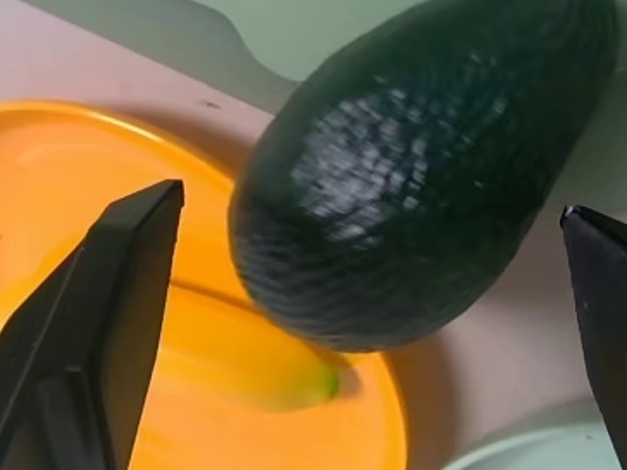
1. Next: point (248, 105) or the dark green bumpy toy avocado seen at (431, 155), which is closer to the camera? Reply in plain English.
Weighing point (248, 105) against the dark green bumpy toy avocado seen at (431, 155) for camera distance, the nearer is the dark green bumpy toy avocado seen at (431, 155).
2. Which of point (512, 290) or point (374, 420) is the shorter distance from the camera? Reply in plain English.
Of point (512, 290) and point (374, 420), nearest the camera position is point (512, 290).
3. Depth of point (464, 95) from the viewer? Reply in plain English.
Looking through the camera, point (464, 95) is about 0.117 m away.
